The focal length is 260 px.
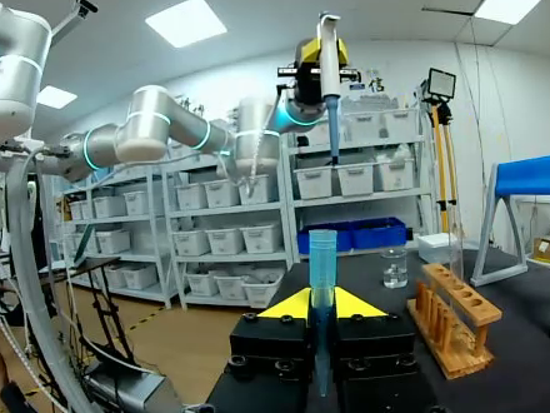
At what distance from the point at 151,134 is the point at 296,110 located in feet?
1.146

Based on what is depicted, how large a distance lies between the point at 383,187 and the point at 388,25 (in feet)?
5.641

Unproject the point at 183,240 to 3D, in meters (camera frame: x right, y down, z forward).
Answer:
(-0.863, 0.318, 2.341)

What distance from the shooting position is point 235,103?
2.743 metres

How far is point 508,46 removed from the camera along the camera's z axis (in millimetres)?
1826

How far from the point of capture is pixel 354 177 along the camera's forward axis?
1.885m

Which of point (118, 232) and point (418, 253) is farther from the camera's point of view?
point (118, 232)

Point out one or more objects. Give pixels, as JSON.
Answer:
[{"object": "clear test tube", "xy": [323, 258]}]

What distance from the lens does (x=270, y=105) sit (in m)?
0.567

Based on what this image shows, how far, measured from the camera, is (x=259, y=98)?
0.561 m

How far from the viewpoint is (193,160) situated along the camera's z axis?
2.331 meters

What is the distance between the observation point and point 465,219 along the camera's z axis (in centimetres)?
218.3

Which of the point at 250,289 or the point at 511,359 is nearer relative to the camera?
the point at 511,359

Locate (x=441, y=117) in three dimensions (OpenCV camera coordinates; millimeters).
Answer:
(1336, -735, 1745)

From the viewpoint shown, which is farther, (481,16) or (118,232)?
(118,232)

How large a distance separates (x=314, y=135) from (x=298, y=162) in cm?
51.3

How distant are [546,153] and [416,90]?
2093 mm

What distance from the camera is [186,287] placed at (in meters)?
2.617
